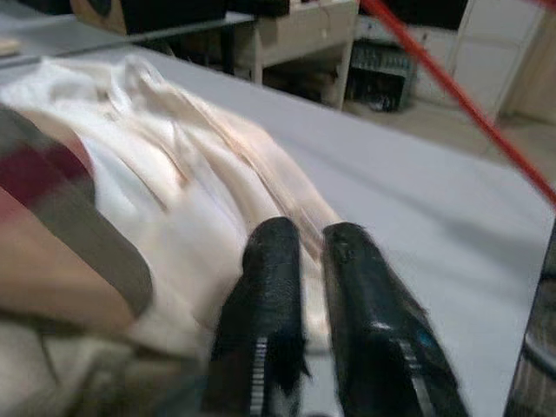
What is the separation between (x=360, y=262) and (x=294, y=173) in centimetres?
13.9

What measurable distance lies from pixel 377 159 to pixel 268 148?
0.17 metres

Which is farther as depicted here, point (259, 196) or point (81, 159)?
point (259, 196)

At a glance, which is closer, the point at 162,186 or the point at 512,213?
the point at 162,186

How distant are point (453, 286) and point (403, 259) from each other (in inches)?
1.36

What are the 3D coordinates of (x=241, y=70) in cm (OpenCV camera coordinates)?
(-10.4, -38.6, 98.6)

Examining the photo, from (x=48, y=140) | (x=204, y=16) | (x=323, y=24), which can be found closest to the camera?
(x=48, y=140)

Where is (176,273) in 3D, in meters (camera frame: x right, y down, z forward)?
(-0.037, 0.023, 0.127)

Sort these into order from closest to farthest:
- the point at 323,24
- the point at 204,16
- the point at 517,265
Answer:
the point at 517,265
the point at 204,16
the point at 323,24

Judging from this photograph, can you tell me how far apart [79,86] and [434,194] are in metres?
0.35

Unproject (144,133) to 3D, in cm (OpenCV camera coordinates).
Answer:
(-6.6, -3.7, 17.4)

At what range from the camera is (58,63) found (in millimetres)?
368

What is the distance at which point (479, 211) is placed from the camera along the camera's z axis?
0.28 meters

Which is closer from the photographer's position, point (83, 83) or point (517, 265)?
point (517, 265)

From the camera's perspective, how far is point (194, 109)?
0.23m

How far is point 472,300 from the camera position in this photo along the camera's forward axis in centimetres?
21.3

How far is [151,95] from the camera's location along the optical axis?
242 millimetres

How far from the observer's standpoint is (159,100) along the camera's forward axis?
24.1 centimetres

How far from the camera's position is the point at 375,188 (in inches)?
11.99

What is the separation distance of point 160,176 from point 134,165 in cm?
1.1

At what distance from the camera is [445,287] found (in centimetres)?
22.0

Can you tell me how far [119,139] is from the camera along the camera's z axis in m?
0.16

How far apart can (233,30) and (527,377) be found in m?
0.91
